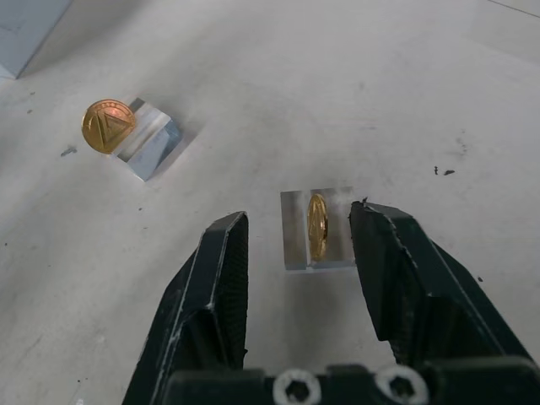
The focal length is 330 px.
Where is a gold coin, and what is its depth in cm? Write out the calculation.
Location: (110, 120)
Edges: (88, 142), (124, 104)
Apparent size = √((124 − 88)² + (142 − 104)²) = 52 px
Actual size ≈ 2.3 cm
Distance from the camera = focal length × actual size / apparent size = 330 × 2.3 / 52 = 14.6 cm
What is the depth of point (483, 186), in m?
0.137
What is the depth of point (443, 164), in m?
0.142
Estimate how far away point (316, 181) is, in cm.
14.1
